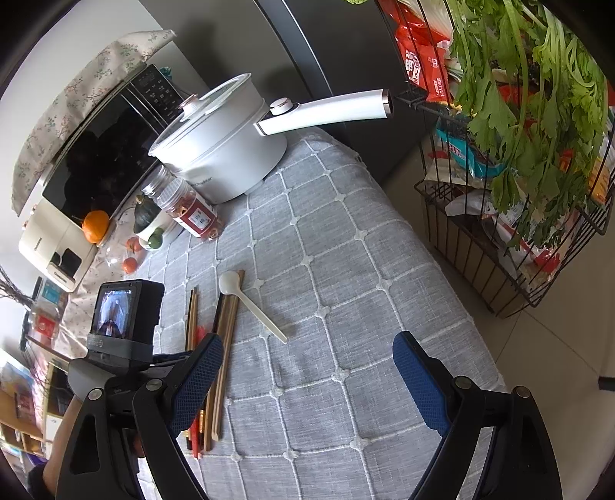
| the point at (320, 313) distance to camera (inches) | 9.7 |
| the point at (117, 221) vs the point at (335, 218) nearer camera | point at (335, 218) |
| nearer item, the point at (326, 193) vs the point at (141, 213) | point at (326, 193) |
